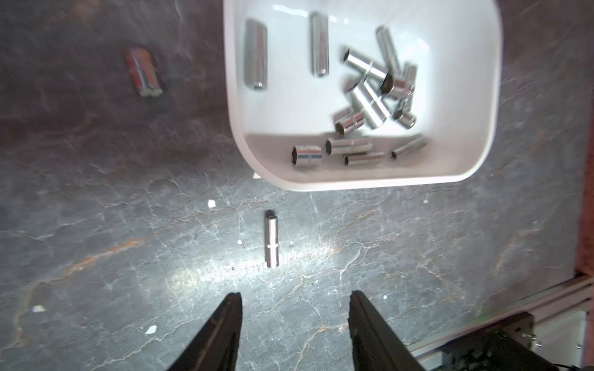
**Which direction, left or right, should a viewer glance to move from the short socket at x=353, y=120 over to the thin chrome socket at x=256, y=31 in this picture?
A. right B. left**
B. left

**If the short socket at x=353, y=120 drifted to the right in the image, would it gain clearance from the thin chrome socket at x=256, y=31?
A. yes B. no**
A. yes

